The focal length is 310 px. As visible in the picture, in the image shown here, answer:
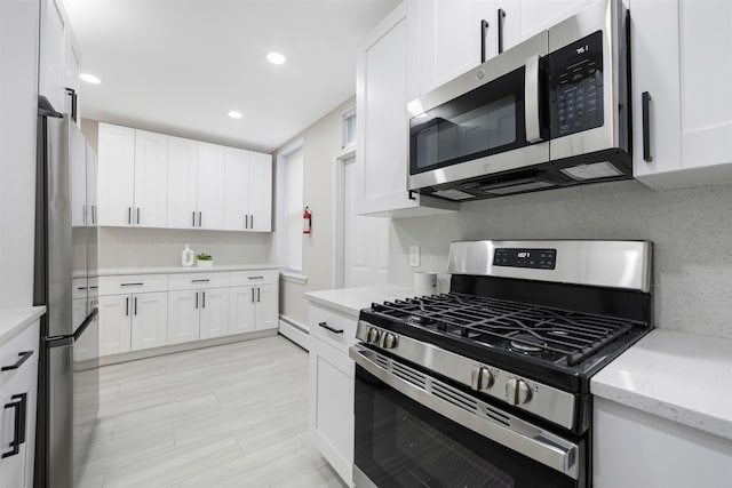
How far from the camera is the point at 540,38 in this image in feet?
3.29

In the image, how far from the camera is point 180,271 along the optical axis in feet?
11.7

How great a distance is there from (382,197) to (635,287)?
1.16m

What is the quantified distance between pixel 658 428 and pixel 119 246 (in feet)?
15.6

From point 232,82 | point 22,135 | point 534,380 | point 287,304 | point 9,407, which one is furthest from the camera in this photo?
point 287,304

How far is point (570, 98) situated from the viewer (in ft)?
3.05

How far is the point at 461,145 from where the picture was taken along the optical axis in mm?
1260

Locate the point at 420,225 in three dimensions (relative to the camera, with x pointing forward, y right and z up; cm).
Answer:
(194, 34, 11)

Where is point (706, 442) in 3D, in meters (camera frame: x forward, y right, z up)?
(0.54, 0.59, -0.35)

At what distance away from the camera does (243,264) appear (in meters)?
4.55

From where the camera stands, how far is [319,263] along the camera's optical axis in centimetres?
350

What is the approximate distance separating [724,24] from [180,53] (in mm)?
2899

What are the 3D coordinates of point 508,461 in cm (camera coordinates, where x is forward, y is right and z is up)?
(75, 34, -52)

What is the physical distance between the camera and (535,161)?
39.4 inches

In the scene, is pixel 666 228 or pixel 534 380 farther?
pixel 666 228

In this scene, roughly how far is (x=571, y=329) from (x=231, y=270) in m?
3.75

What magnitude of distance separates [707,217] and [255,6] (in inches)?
94.3

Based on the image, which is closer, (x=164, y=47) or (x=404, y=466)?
(x=404, y=466)

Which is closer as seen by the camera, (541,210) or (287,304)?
(541,210)

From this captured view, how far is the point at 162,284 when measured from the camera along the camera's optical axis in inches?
137

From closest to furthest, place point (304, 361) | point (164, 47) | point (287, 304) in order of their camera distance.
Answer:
point (164, 47), point (304, 361), point (287, 304)

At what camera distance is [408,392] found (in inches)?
39.9

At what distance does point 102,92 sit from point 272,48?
73.2 inches
